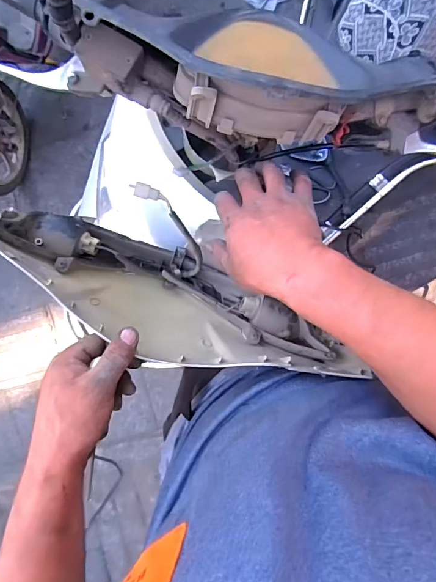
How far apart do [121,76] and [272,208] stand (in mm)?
187

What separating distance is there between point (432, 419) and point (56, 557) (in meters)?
0.333

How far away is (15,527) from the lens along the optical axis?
0.327m

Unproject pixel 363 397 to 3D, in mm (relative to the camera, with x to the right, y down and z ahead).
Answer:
(136, 99, 373)

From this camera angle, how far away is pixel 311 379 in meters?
0.406

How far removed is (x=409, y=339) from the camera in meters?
0.314

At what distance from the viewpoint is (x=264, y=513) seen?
231 millimetres

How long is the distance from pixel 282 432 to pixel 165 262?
0.322 meters

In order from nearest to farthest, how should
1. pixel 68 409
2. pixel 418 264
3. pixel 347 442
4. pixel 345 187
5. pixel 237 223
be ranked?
pixel 347 442 → pixel 68 409 → pixel 237 223 → pixel 345 187 → pixel 418 264

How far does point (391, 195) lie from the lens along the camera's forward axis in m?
1.381

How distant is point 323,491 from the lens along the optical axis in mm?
250

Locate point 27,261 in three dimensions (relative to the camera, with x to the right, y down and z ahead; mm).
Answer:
(-209, -33, 422)

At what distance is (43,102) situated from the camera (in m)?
1.497

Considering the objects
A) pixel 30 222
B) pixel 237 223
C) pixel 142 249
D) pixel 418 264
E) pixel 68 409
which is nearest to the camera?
pixel 68 409

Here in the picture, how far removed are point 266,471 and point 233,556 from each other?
57mm

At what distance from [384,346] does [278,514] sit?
0.157 meters

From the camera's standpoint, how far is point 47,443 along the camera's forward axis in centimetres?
33.9

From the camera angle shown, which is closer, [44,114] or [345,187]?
[345,187]

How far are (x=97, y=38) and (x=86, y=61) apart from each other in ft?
0.082

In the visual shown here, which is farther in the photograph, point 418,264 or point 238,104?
point 418,264

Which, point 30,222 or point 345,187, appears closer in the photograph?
point 30,222

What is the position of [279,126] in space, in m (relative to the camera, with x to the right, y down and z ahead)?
(0.061, -0.161, 0.377)

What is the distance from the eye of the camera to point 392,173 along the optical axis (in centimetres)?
104.5
